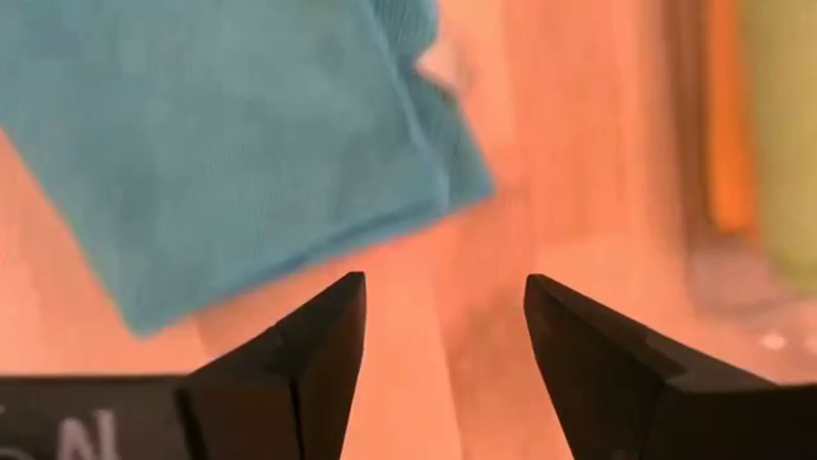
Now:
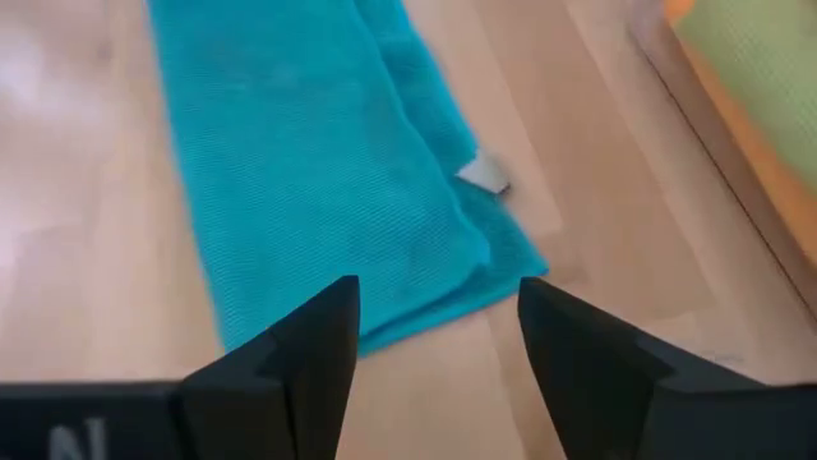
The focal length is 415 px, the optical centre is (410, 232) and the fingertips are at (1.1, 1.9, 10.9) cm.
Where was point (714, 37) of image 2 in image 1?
out of view
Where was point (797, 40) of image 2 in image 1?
out of view
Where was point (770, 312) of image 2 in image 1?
[663, 239]
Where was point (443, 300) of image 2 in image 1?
[379, 225]
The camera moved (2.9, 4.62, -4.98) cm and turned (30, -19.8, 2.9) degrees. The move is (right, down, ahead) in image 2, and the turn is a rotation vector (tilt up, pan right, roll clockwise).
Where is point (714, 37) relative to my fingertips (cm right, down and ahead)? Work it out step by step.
In image 1: out of view, so can't triangulate
Depth by eye: about 17.4 cm
Right of the camera: about 12.9 cm
Down from the camera: about -8.3 cm
Offset = (right, down, depth) - fingertips = (12.9, -8.3, 17.4) - (1.1, 1.9, 10.9) = (11.8, -10.2, 6.5) cm
Would the fingertips close on that exact spot? no
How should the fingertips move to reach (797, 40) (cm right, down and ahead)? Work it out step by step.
In image 1: out of view, so can't triangulate
Depth by eye: about 15.4 cm
Right of the camera: about 14.5 cm
Down from the camera: about -7.2 cm
Offset = (right, down, depth) - fingertips = (14.5, -7.2, 15.4) - (1.1, 1.9, 10.9) = (13.4, -9.1, 4.5) cm
Would the fingertips close on that exact spot? no
